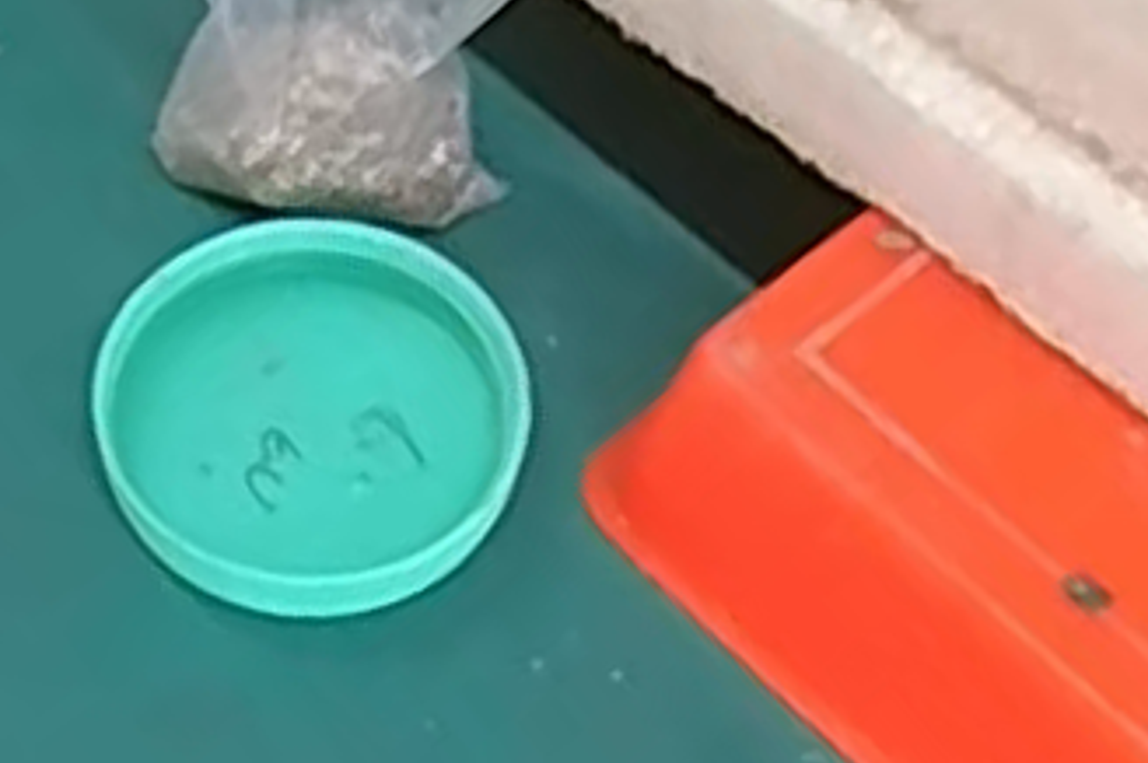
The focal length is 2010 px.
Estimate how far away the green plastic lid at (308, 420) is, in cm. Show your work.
Edges: (89, 420), (532, 420)
Actual span ≈ 7.1 cm
Apparent span = 532 − 89 = 443 px
Distance = focal length × actual span ÷ apparent span = 2010 × 7.1 ÷ 443 = 32.2 cm
